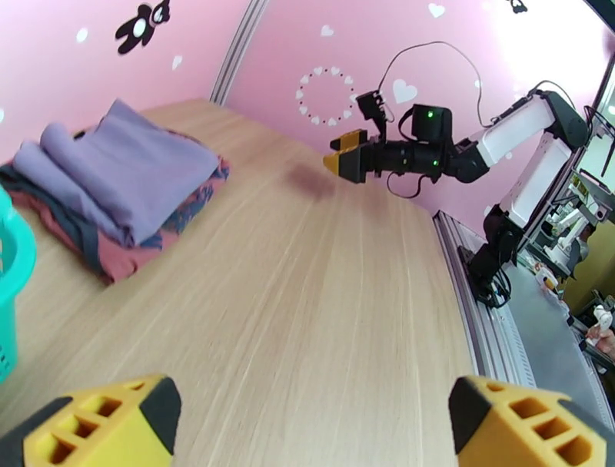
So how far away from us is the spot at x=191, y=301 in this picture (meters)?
Around 0.273 m
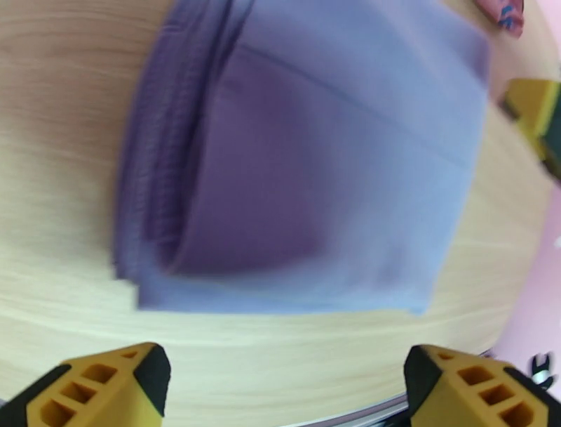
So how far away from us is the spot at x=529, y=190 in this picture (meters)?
Around 0.302 m
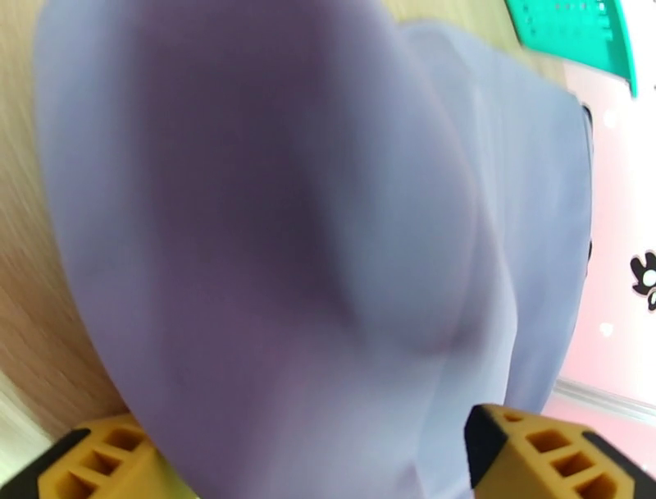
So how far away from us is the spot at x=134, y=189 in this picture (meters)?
Around 0.069 m
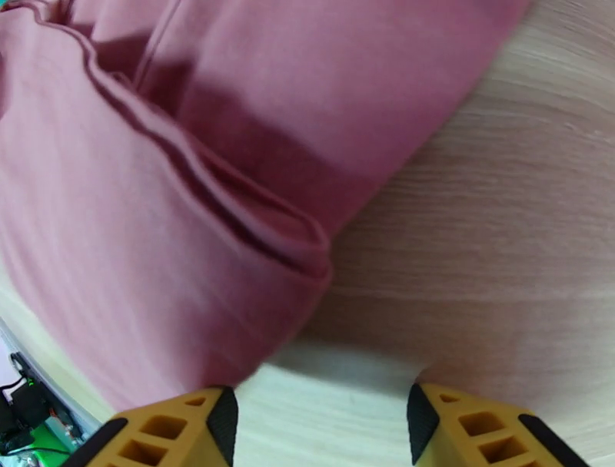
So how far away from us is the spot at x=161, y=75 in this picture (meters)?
Around 0.080 m
